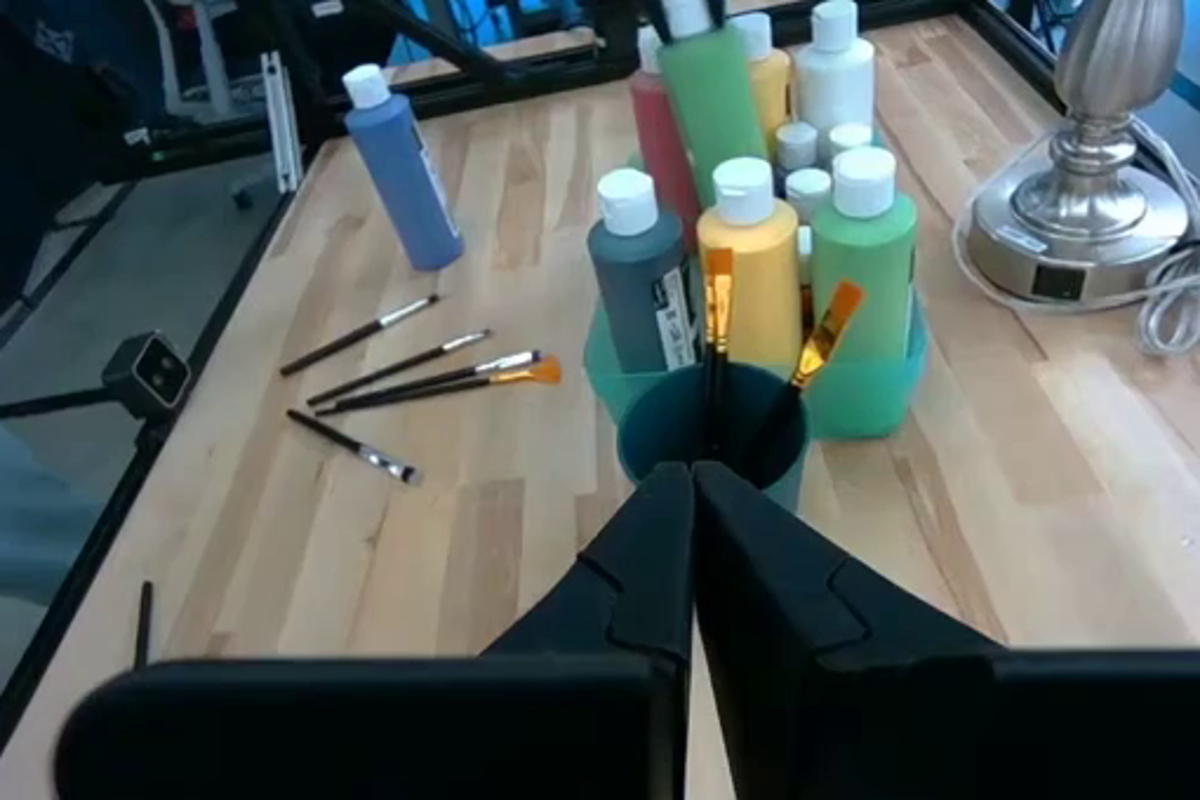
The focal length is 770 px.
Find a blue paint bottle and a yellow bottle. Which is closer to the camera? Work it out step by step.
Blue paint bottle: at (382, 118), depth ≈ 55.6 cm
Yellow bottle: at (768, 60), depth ≈ 48.9 cm
Compare the depths: 48.9 < 55.6
Closer: yellow bottle
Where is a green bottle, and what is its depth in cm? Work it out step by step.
Location: (707, 71)
Edge pixels: (672, 99), (750, 82)
Apparent size = √((750 − 672)² + (99 − 82)²) = 80 px
True size ≈ 4.6 cm
Distance from the camera = focal length × true size ÷ apparent size = 770 × 4.6 ÷ 80 = 44.3 cm
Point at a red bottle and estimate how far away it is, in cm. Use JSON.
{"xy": [674, 184], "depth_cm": 54.9}
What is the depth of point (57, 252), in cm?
280.6
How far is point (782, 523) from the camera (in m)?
0.083
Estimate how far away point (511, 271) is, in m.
0.623
